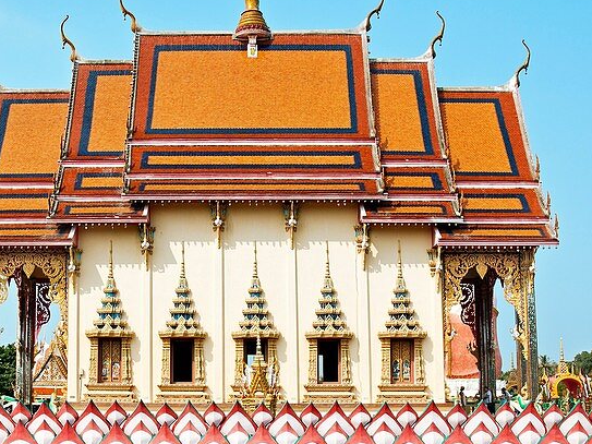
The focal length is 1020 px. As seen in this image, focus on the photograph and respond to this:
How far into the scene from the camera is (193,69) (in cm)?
2828

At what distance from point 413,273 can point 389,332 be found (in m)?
1.70

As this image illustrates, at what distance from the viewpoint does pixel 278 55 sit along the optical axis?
2881 centimetres

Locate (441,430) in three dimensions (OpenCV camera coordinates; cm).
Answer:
(256, 367, 1797)

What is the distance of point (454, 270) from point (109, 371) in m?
8.91

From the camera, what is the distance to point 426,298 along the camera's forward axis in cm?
2535

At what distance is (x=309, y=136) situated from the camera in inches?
1044

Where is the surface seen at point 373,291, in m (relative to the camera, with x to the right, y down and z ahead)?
(1.91, 1.73, 25.34)

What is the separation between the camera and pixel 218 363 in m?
24.8

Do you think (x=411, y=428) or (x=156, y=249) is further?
(x=156, y=249)

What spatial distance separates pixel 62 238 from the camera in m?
25.0

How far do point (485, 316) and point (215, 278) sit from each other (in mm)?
9148

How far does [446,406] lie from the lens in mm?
23678

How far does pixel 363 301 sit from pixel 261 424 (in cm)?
807

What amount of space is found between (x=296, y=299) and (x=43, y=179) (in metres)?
7.37

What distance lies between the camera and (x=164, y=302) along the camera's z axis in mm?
25063

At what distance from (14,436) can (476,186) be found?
46.5 ft

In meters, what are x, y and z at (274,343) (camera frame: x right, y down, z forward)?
(-0.53, 2.95, 24.85)

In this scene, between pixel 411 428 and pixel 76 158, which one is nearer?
pixel 411 428

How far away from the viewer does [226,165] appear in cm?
2586
